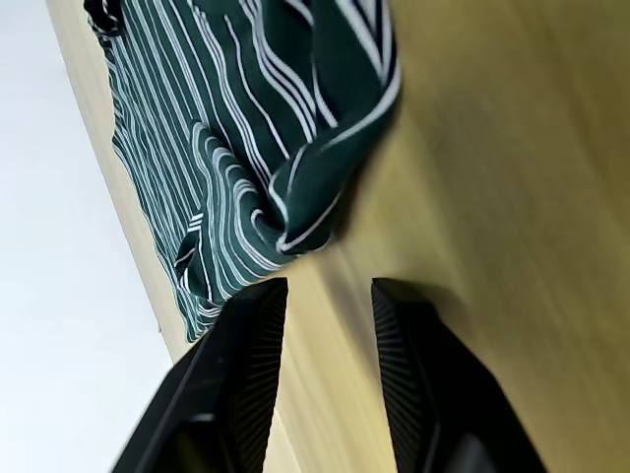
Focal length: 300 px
Which has more distance from the camera: the surface at (279, 350) or the bunched shirt at (245, 117)? Answer: bunched shirt at (245, 117)
The bunched shirt at (245, 117) is how far from the surface at (321, 445)? I need it in mm. Just the number. Answer: 167
What's the distance from my viewpoint to the surface at (153, 139)? I need it in mm. Just the number. Answer: 262
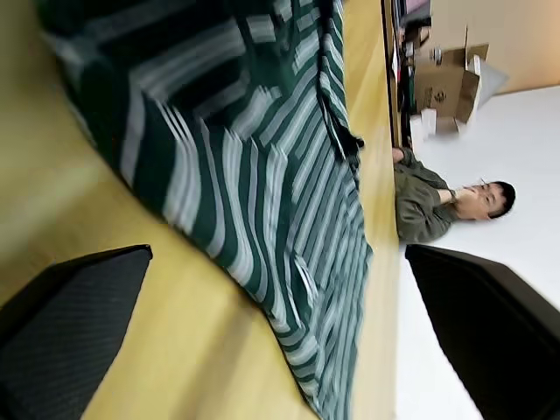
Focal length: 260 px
Which has more distance from the camera: the surface at (195, 395) or the shirt at (262, 174)? Answer: shirt at (262, 174)
The surface at (143, 99) is how far from the shirt at (262, 174)? I need it in mm. Just the number. Answer: 88
What's the distance from my viewpoint to the surface at (282, 340)? I need it in mm. Just the number. Answer: 211
